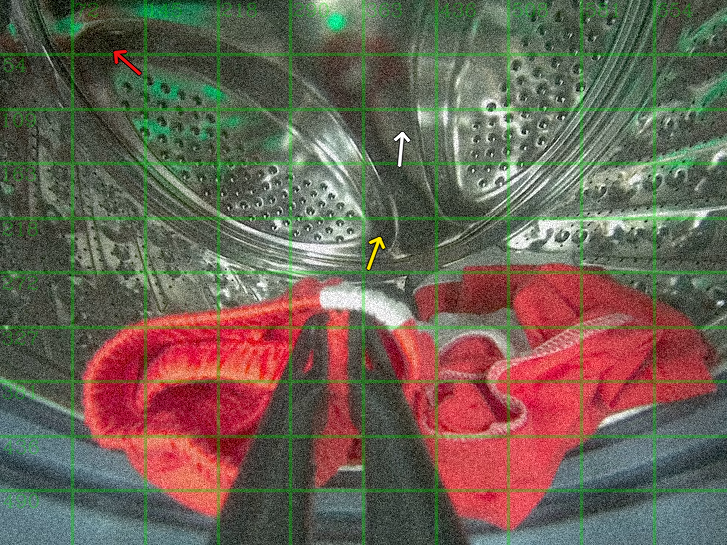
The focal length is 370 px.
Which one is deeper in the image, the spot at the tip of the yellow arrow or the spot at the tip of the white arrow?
The spot at the tip of the yellow arrow.
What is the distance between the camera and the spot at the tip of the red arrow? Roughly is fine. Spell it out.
Eleven inches.
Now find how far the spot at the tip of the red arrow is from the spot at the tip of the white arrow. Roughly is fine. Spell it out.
Ten inches.
